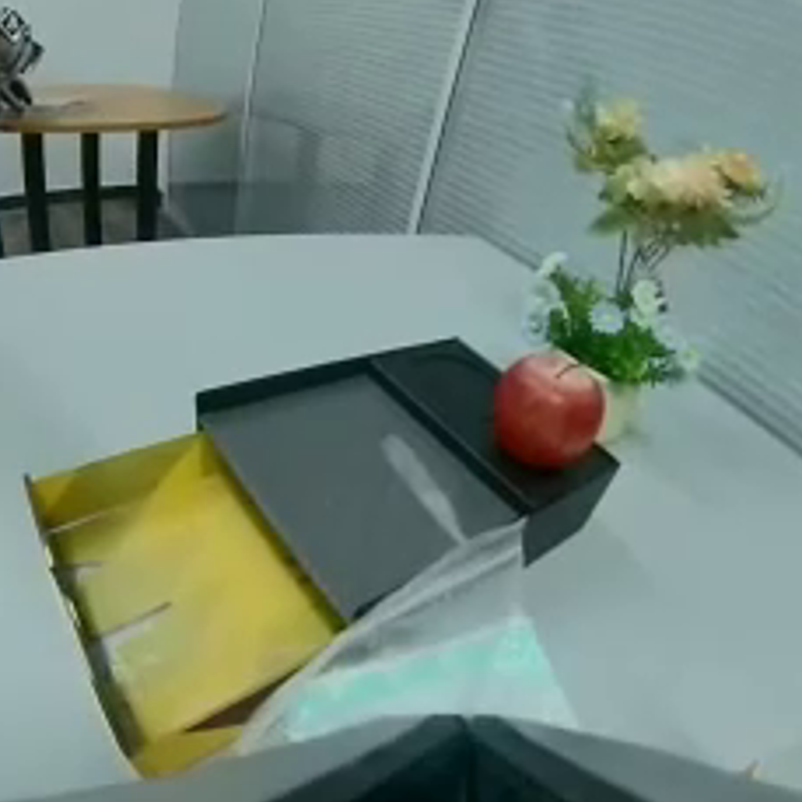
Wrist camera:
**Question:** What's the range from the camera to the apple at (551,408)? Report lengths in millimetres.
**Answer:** The depth is 343 millimetres.

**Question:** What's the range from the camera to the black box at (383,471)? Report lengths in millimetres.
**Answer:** The depth is 356 millimetres.

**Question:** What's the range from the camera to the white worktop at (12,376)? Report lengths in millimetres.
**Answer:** The depth is 397 millimetres.

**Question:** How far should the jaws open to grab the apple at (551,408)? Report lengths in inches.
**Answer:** Looks like 3.1 inches.

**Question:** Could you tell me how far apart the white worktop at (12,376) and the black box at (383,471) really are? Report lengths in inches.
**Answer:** About 14.7 inches apart.

